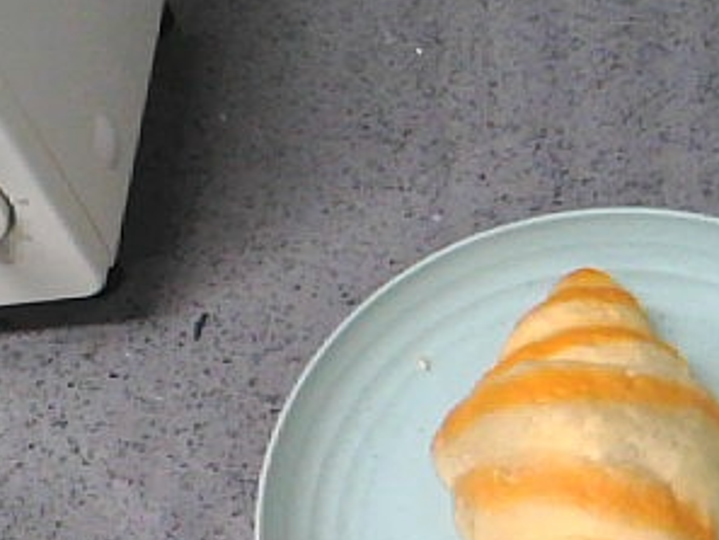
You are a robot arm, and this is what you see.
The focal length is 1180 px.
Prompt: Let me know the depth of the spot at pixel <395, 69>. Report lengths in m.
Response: The depth of the spot at pixel <395, 69> is 0.494m.

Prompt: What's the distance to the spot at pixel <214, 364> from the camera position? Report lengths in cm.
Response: The range from the camera to the spot at pixel <214, 364> is 41.6cm.

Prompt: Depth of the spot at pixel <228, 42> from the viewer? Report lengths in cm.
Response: From the viewpoint of this photo, the spot at pixel <228, 42> is 52.8cm away.

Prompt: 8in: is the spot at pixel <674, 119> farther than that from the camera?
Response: yes

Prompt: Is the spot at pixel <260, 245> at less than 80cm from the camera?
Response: yes

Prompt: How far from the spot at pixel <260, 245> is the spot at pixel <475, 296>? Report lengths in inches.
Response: distance from the spot at pixel <475, 296> to the spot at pixel <260, 245> is roughly 3.7in

